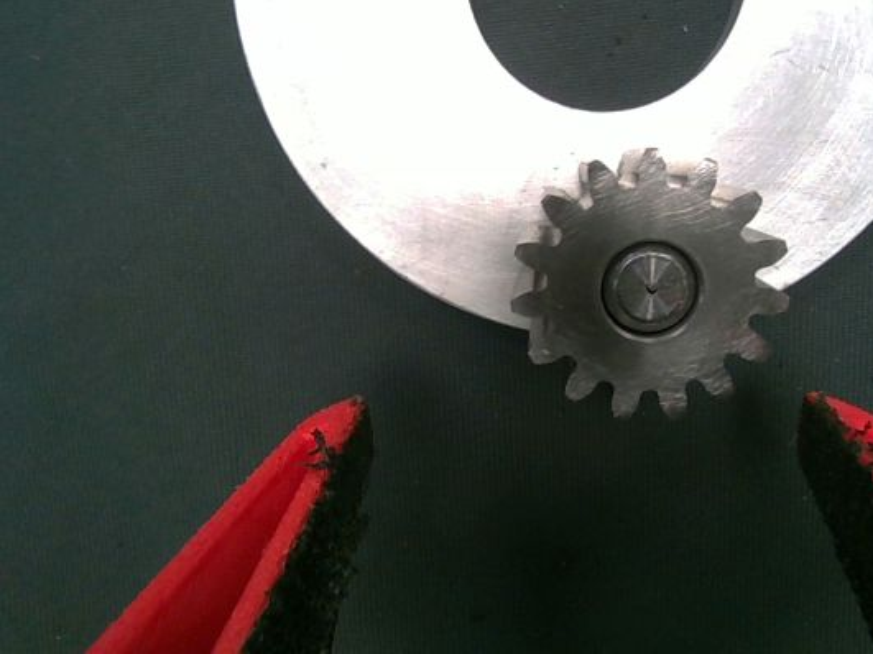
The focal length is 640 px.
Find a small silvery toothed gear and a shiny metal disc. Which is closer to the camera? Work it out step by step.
Small silvery toothed gear: pixel (645, 291), depth ≈ 9.6 cm
Shiny metal disc: pixel (831, 86), depth ≈ 11.7 cm
Comparison: 9.6 < 11.7
Closer to the camera: small silvery toothed gear
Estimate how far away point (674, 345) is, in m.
0.097
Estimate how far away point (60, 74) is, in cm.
12.7
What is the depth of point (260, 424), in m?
0.138
